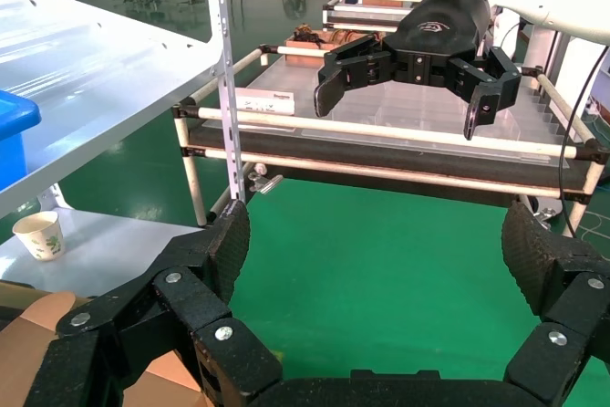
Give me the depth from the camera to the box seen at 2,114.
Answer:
Around 295 millimeters.
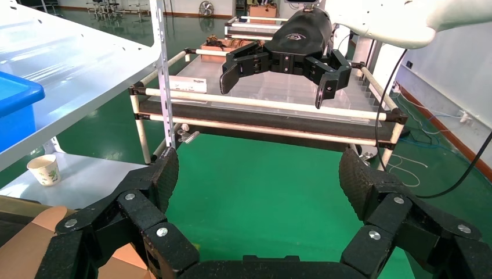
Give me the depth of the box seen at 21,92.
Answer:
Around 295 millimeters.
